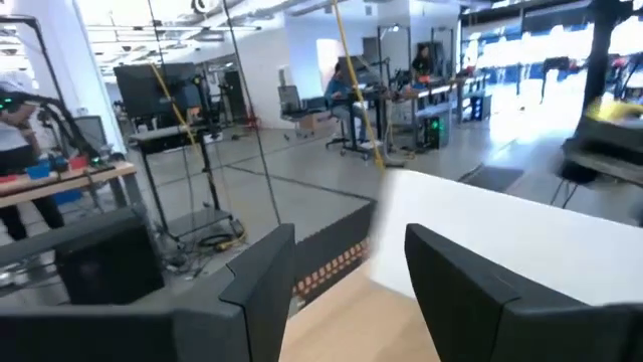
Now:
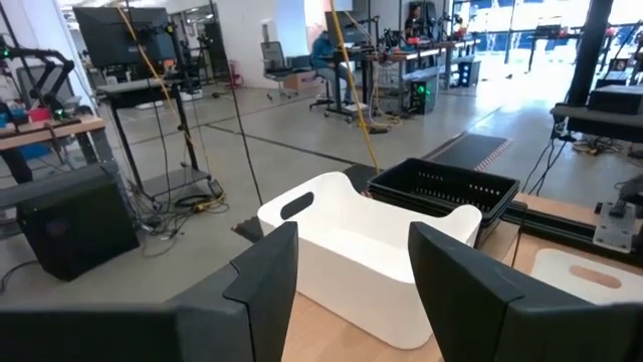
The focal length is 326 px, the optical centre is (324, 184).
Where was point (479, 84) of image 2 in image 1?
[492, 118]
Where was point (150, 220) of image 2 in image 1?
[174, 260]
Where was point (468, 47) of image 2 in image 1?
[479, 82]
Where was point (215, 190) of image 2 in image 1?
[237, 229]
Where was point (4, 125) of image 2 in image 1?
[48, 173]
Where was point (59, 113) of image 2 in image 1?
[96, 160]
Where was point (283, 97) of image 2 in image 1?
[300, 136]
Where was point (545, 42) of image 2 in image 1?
[555, 73]
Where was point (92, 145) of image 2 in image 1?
[123, 188]
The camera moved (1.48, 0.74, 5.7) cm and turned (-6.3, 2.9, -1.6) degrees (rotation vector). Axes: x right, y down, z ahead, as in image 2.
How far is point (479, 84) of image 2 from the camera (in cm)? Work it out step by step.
In image 1: (492, 118)
Lens distortion: small
Without the rotation = (492, 118) rotated by (6.3, -2.9, 1.6) degrees = (478, 86)
Disparity in y = 86 - 84 = 2 px, too small to triangulate
Depth by eye ~ 553.9 cm
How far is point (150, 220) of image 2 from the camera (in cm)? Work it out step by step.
In image 1: (174, 260)
Lens distortion: small
Without the rotation = (174, 260) rotated by (6.3, -2.9, 1.6) degrees = (155, 220)
Disparity in x = 155 - 150 = 5 px, too small to triangulate
Depth by eye ~ 242.9 cm
